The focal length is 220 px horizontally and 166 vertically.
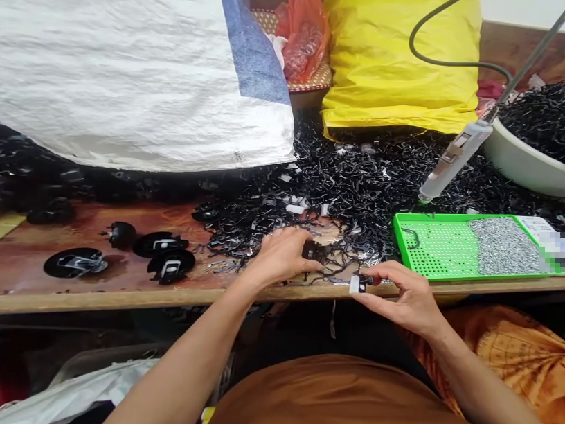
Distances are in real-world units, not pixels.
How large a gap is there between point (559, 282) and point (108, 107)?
2.412 ft

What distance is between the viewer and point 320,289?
319mm

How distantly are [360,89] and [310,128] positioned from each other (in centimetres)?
15.6

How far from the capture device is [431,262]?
1.017ft

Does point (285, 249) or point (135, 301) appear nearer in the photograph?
point (285, 249)

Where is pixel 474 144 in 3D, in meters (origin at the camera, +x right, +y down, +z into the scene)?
(0.226, -0.108, 0.206)

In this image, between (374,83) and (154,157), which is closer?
(154,157)

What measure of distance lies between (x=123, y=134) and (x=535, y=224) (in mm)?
682

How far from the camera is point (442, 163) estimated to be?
0.815 ft

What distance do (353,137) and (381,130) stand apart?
2.62 inches

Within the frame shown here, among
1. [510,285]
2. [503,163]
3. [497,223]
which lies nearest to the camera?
[510,285]

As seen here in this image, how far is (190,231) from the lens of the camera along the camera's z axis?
0.424 m

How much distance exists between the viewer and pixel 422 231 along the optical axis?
1.135 feet

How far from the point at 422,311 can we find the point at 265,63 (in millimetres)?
518

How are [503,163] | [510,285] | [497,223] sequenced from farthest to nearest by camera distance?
[503,163] > [497,223] > [510,285]

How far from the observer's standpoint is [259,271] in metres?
0.264

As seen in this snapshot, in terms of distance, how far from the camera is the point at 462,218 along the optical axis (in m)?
0.347

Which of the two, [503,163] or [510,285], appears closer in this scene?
[510,285]

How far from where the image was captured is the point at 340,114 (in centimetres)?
43.2

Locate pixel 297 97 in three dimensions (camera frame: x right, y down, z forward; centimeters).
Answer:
(3.8, -40.1, 56.9)

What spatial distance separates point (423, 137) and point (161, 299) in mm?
569

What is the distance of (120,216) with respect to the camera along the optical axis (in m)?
0.474

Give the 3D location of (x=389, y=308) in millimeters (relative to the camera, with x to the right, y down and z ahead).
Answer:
(112, 135, 219)
